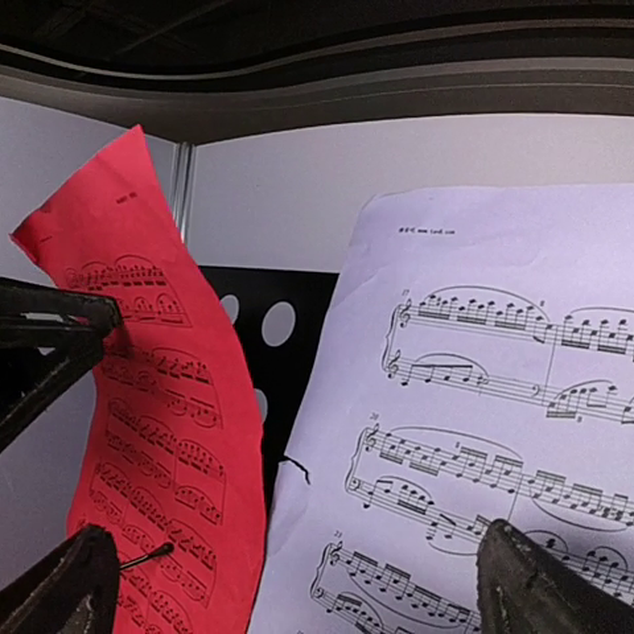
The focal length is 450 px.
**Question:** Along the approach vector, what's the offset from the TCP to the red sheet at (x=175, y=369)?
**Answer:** 114 mm

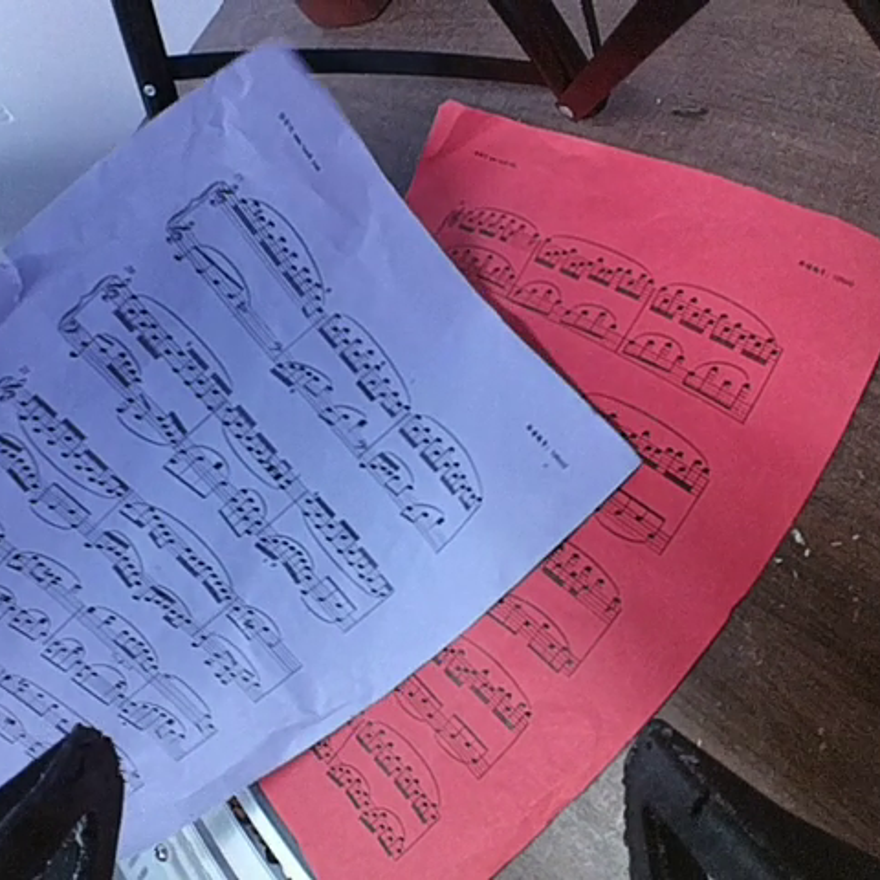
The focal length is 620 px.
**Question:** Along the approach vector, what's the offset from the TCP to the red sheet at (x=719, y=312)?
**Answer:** 110 mm

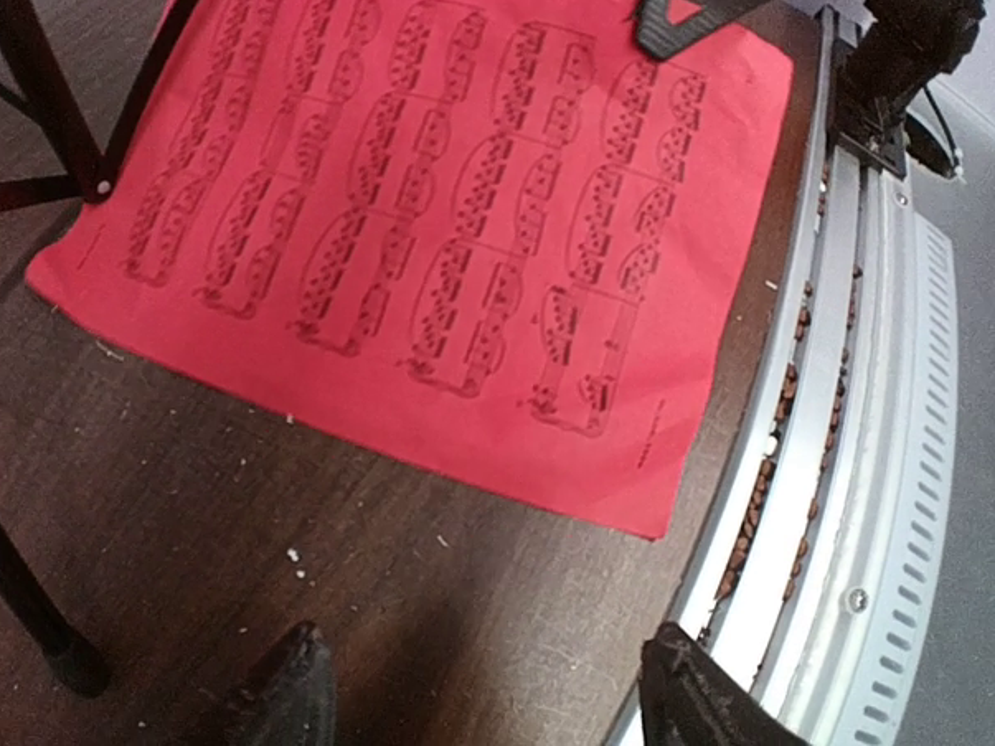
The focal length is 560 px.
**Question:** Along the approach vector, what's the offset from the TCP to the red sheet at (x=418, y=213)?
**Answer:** 148 mm

